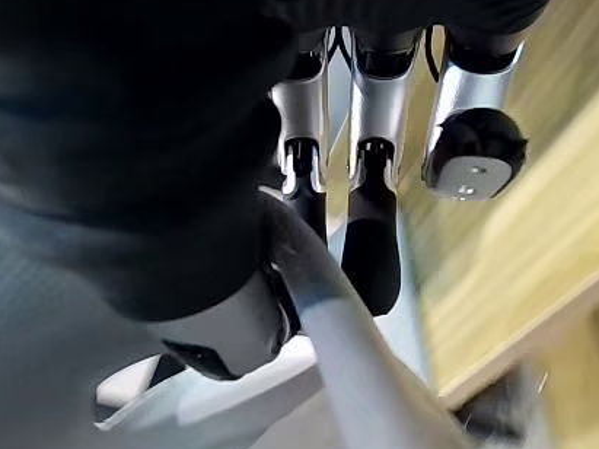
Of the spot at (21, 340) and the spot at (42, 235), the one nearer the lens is the spot at (42, 235).
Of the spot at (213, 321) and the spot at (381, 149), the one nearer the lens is the spot at (213, 321).
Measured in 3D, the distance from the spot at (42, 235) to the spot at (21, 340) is 1.9 inches.
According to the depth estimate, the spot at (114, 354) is 3.8 inches from the camera.
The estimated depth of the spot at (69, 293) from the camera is 3.4 inches.
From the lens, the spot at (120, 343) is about 3.7 inches away.
